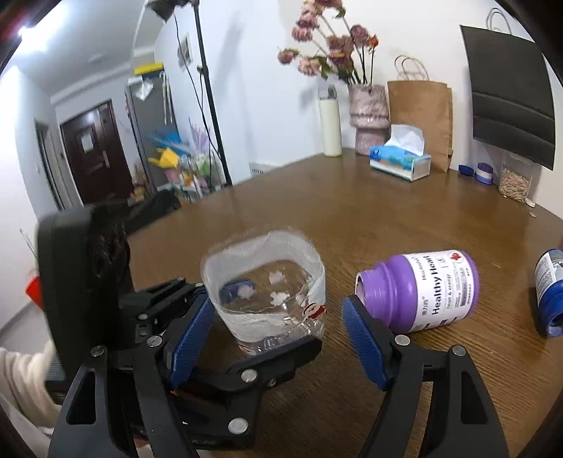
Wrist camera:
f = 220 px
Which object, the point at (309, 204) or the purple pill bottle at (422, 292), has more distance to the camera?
the point at (309, 204)
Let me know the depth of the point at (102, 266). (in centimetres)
7.6 centimetres
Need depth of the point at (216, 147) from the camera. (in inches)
64.3 inches
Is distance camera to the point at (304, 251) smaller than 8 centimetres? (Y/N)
N
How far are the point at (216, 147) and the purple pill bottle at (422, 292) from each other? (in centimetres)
181.6 centimetres
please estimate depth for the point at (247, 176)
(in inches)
58.4 inches
